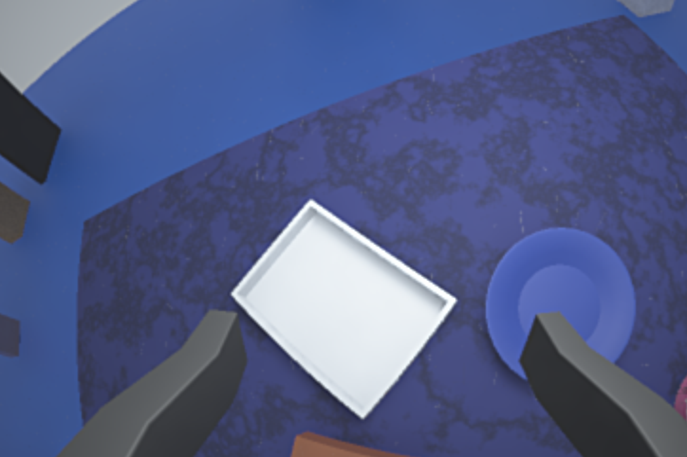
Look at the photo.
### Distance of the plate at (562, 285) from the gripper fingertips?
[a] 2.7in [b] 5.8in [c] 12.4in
c

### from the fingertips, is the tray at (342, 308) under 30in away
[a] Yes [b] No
a

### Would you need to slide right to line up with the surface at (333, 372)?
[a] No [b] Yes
a

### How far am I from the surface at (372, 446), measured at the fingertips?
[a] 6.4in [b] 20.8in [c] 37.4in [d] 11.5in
d

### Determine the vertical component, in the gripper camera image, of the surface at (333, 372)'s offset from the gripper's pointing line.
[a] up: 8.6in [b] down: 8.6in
b

